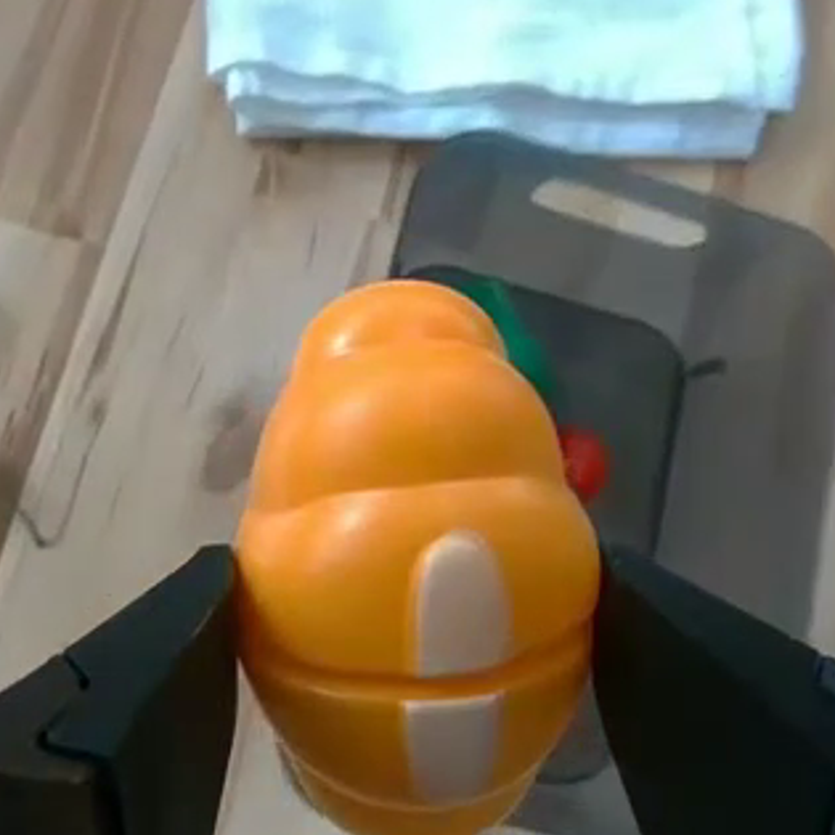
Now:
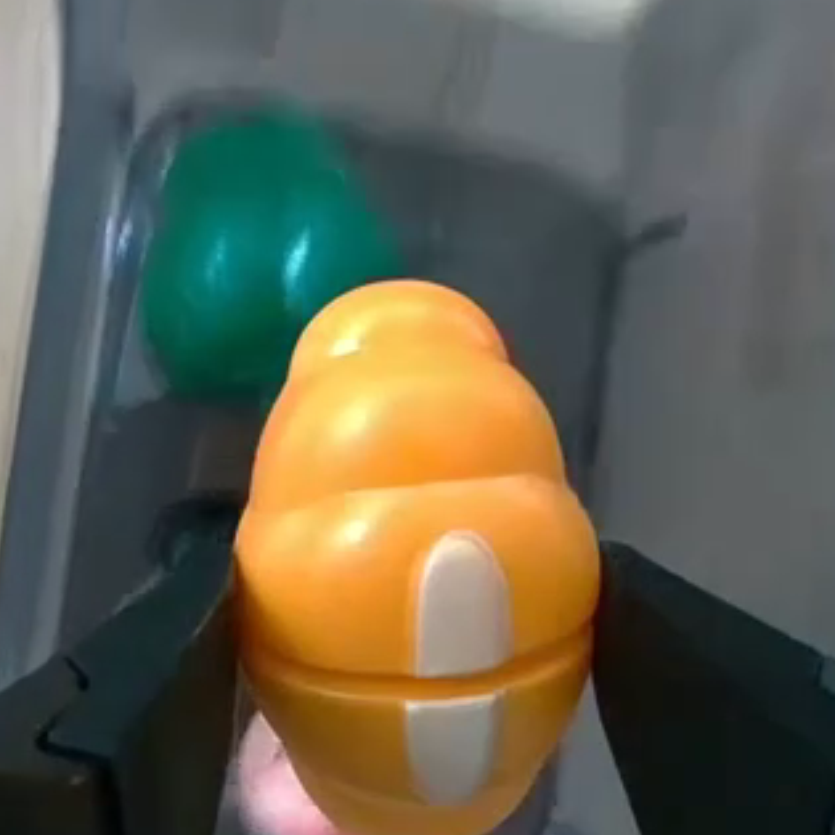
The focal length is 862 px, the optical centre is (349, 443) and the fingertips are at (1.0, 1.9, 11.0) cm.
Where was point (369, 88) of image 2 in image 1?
[534, 271]
